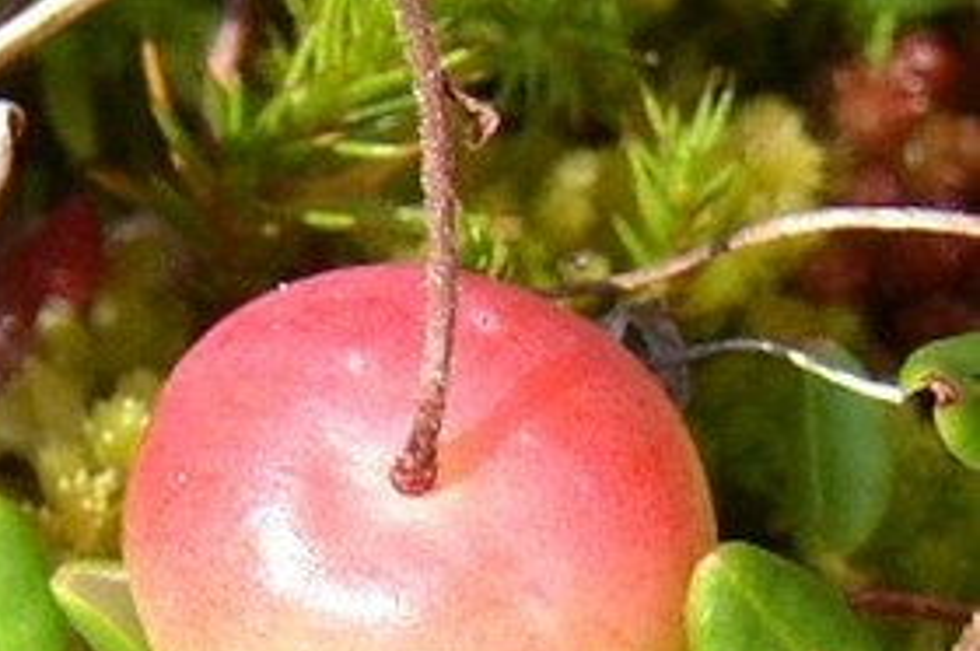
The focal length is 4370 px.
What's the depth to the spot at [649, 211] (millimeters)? Roughly 114 mm from the viewpoint.
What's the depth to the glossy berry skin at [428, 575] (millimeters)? Roughly 94 mm from the viewpoint.
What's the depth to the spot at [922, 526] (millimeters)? Roughly 112 mm from the viewpoint.
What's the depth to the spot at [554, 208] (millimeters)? Roughly 116 mm from the viewpoint.
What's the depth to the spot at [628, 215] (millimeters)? Roughly 117 mm from the viewpoint.
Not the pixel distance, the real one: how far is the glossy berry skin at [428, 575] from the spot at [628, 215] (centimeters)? Straight line: 2.6 cm.
